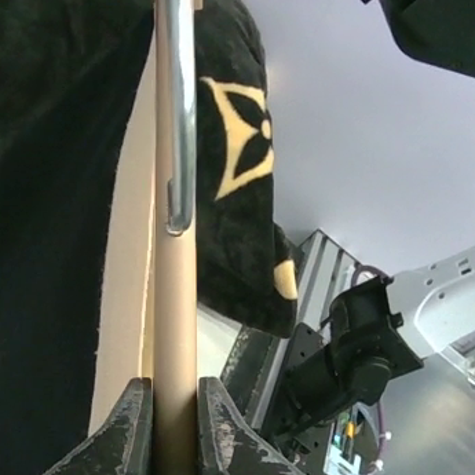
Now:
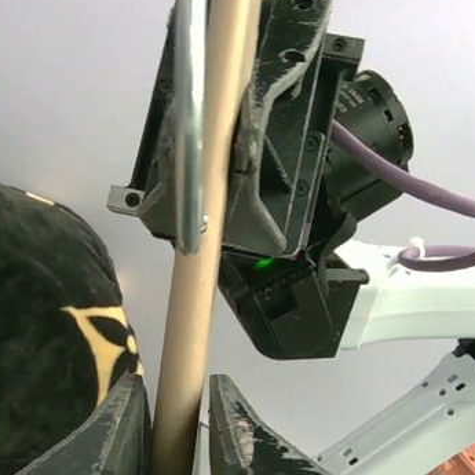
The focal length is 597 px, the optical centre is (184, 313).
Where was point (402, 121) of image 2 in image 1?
out of view
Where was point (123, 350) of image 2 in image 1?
[256, 132]
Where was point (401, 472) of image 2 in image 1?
out of view
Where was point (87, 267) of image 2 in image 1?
[233, 43]
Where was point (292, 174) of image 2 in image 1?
out of view
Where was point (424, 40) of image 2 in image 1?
out of view
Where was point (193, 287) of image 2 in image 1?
moved
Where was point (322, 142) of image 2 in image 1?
out of view
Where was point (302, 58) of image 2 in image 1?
out of view
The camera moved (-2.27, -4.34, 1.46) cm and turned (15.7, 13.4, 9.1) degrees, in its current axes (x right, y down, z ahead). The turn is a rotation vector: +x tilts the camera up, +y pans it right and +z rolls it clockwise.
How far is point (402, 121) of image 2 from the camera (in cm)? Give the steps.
Same point in image 1: out of view, so can't triangulate
Depth ≈ 30.0 cm
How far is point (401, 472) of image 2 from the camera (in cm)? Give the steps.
Same point in image 1: out of view, so can't triangulate
Depth ≈ 47.9 cm
